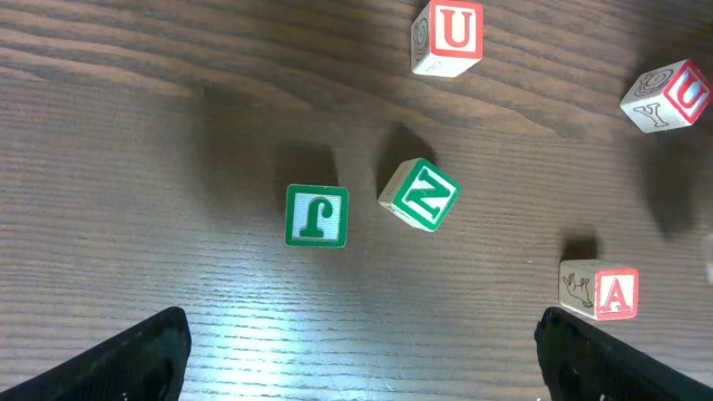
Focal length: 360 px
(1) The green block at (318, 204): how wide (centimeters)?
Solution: 2.9 cm
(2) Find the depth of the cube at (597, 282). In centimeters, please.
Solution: 21.0 cm
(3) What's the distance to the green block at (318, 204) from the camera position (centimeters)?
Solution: 17.8 cm
